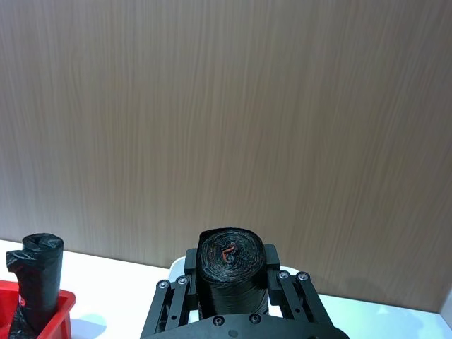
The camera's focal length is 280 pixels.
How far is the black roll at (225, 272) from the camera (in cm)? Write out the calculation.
True span ≈ 3.5 cm
Edge pixels: (196, 274), (265, 270)
Span in pixels = sqrt((265 - 196)^2 + (274 - 270)^2) = 69 px
Depth = focal length * true span / span in pixels = 280 * 3.5 / 69 = 14.2 cm
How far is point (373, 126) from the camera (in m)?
0.412
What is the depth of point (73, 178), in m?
0.505
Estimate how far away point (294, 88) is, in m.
0.408
